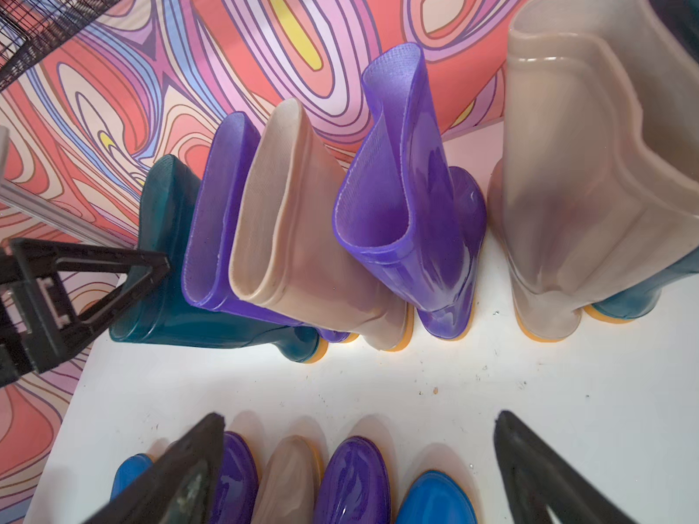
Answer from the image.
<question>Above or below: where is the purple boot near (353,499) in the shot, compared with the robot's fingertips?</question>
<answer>Below</answer>
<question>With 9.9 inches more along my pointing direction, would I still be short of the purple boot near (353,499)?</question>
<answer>No</answer>
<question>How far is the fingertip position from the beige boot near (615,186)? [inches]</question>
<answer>5.7</answer>
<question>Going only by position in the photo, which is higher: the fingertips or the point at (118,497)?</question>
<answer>The fingertips</answer>
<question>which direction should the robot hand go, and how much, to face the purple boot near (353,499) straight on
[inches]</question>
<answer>left 0.3; down 9.8</answer>
